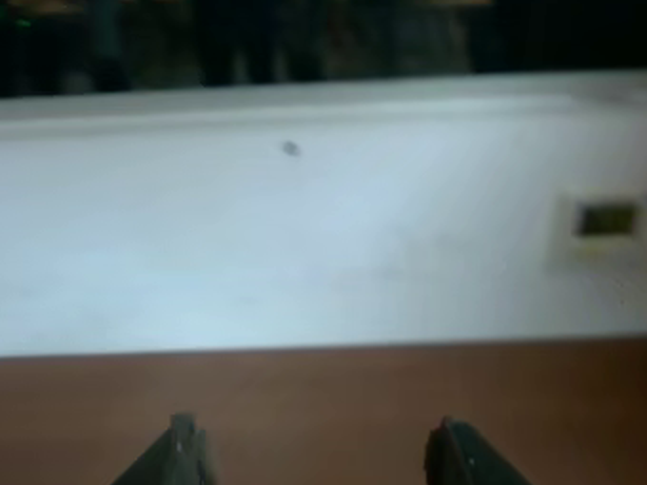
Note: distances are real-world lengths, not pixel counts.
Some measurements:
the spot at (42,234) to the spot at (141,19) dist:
31.3 cm
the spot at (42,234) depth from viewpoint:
81.5 cm
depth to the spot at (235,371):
90.4 cm
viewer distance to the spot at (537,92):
73.4 cm
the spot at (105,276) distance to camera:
85.6 cm
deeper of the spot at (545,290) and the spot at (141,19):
the spot at (545,290)
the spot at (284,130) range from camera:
74.1 cm
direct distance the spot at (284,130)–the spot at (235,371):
37.1 cm
